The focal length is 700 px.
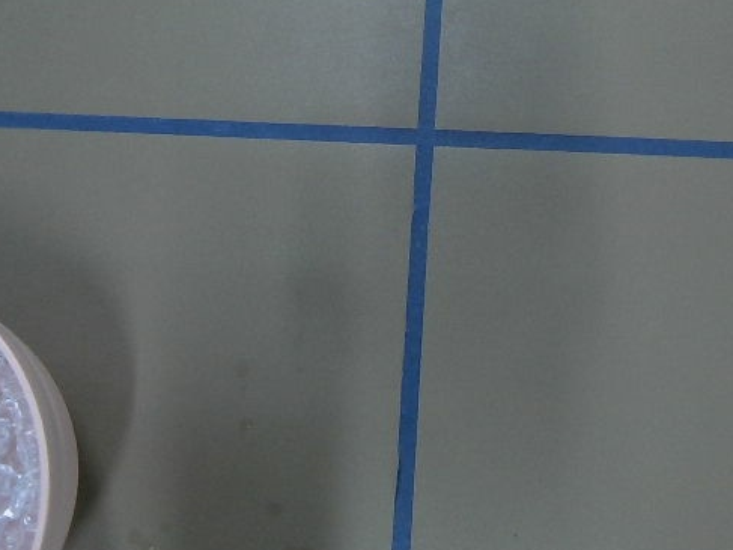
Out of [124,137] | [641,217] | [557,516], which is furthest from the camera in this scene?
[124,137]

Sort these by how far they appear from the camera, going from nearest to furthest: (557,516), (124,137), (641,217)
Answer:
(557,516) < (641,217) < (124,137)

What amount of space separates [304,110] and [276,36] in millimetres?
51

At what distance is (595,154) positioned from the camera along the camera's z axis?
1.323ft

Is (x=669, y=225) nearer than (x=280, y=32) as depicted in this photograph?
Yes

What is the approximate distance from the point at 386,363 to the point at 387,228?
3.08 inches

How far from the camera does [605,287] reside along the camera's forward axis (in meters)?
0.390

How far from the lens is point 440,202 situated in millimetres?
404

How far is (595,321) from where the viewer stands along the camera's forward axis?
387 mm

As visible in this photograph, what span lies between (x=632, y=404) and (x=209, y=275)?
9.80 inches

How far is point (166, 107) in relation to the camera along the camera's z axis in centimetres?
42.4

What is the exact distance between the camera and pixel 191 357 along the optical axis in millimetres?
397

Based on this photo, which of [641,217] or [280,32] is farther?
[280,32]

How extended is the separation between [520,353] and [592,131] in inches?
5.37

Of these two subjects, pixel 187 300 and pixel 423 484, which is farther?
pixel 187 300

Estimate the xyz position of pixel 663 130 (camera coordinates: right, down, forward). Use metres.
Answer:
(0.172, -0.084, 0.403)

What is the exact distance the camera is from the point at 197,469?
0.386m

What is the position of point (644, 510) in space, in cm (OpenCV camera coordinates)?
(15.0, 12.6, 36.8)

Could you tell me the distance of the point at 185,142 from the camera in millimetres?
420

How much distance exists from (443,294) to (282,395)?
0.107 m

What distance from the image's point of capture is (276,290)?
40.1 cm

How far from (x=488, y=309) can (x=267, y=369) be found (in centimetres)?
13.0

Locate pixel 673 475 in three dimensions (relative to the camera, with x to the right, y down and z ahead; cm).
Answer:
(16.6, 10.8, 37.0)
